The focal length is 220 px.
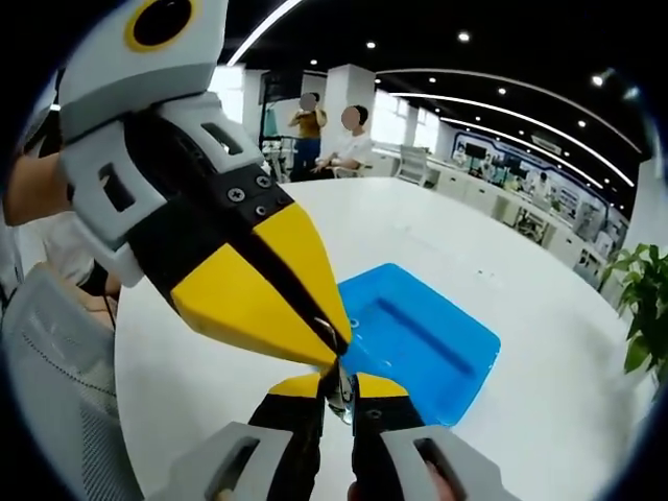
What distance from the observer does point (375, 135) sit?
14.519 feet

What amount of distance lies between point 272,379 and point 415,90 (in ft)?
18.239

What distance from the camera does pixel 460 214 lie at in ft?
2.298

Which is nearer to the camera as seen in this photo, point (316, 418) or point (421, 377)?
point (316, 418)

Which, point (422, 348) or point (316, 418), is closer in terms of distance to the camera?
point (316, 418)

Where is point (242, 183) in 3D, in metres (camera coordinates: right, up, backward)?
(-0.033, 0.029, -0.069)

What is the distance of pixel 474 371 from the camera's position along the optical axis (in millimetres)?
181

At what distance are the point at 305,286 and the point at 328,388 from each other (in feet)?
0.170

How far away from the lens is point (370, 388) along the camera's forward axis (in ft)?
0.272

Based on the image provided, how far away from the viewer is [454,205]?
0.798m

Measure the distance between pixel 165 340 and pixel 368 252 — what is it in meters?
0.352

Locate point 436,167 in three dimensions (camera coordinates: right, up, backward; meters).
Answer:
(1.254, 1.236, -2.391)

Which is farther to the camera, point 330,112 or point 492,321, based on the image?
point 330,112

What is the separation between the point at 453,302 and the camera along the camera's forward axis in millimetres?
302

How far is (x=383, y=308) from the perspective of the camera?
10.92 inches

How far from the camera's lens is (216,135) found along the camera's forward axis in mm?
73

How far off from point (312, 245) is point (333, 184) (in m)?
0.784

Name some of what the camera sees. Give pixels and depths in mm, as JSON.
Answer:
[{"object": "tweezers", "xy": [338, 389], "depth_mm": 84}]
